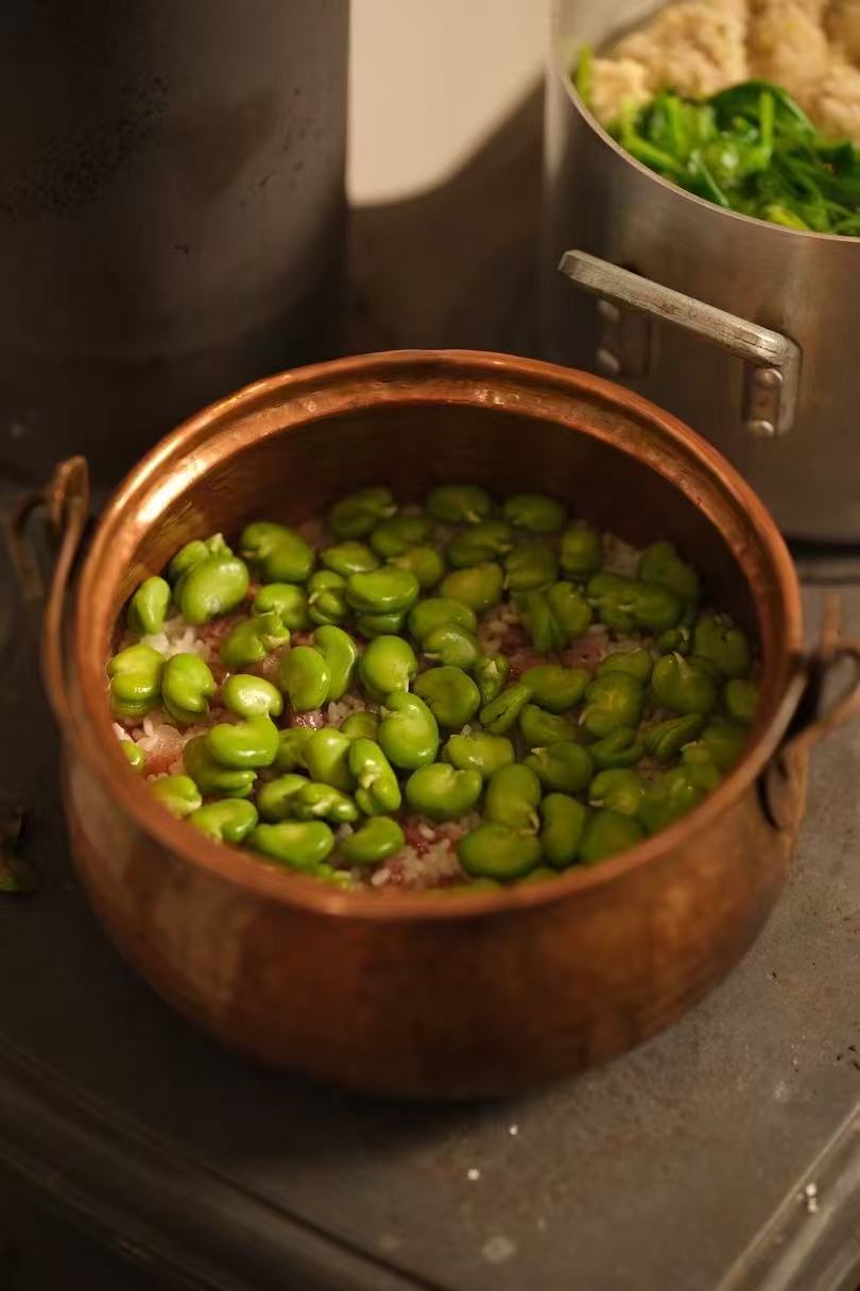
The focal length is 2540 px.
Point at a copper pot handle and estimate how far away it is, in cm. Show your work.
Pixel: (71, 535)
Opposite edges: (55, 716), (61, 462)
Apparent size = √((61 − 55)² + (716 − 462)²) = 254 px
Physical size ≈ 7.2 cm
Depth = focal length × physical size / apparent size = 2540 × 7.2 / 254 = 72.0 cm
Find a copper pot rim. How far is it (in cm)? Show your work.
Pixel: (411, 902)
Opposite edges: (65, 733), (788, 556)
Apparent size = √((788 − 65)² + (733 − 556)²) = 744 px
Physical size ≈ 20.4 cm
Depth = focal length × physical size / apparent size = 2540 × 20.4 / 744 = 69.6 cm
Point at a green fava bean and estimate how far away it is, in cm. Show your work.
Pixel: (294, 843)
Opposite edges: (248, 840), (333, 846)
Apparent size = √((333 − 248)² + (846 − 840)²) = 85 px
Physical size ≈ 2.5 cm
Depth = focal length × physical size / apparent size = 2540 × 2.5 / 85 = 74.7 cm
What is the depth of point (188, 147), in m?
0.815
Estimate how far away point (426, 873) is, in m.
0.760
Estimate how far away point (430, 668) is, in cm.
81.8
